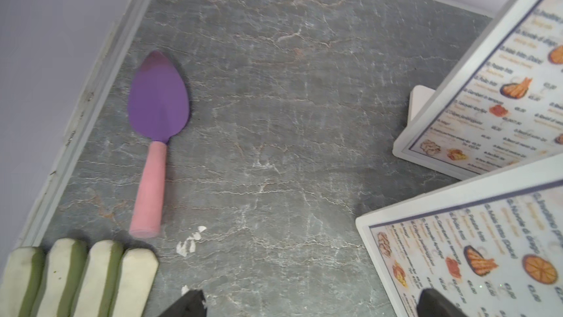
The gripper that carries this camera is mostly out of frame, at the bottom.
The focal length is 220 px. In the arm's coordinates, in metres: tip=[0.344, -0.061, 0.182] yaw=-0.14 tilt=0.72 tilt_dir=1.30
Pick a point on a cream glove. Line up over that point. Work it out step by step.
Cream glove: pixel (74, 284)
Where the gripper would land: (289, 261)
Gap right in the picture ≈ -0.222 m
Gap up in the picture ≈ -0.019 m
Picture right, in the arm's axes = (cos(yaw), sin(yaw)) = (cos(-0.14), sin(-0.14)) = (0.990, -0.140)
Picture up, in the arm's axes = (-sin(yaw), cos(yaw)) = (0.140, 0.990)
Move = gap right × picture right + gap up × picture up = -0.222 × (0.990, -0.140) + (-0.019) × (0.140, 0.990) = (-0.222, 0.012) m
New position = tip + move = (0.344, -0.061) + (-0.222, 0.012) = (0.122, -0.049) m
Length of the move = √((-0.222)² + 0.012²) = 0.222 m
Already lined up (within 0.02 m)? 0.222 ≥ 0.02, so no
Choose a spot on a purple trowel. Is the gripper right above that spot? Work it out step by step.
Purple trowel: pixel (158, 96)
Where the gripper would land: (289, 261)
Gap right in the picture ≈ -0.166 m
Gap up in the picture ≈ 0.185 m
Picture right, in the arm's axes = (cos(yaw), sin(yaw)) = (cos(-0.14), sin(-0.14)) = (0.990, -0.140)
Picture up, in the arm's axes = (-sin(yaw), cos(yaw)) = (0.140, 0.990)
Move = gap right × picture right + gap up × picture up = -0.166 × (0.990, -0.140) + 0.185 × (0.140, 0.990) = (-0.138, 0.206) m
New position = tip + move = (0.344, -0.061) + (-0.138, 0.206) = (0.206, 0.145) m
Length of the move = √((-0.138)² + 0.206²) = 0.248 m
Lined up (within 0.02 m)? 0.248 ≥ 0.02, so no
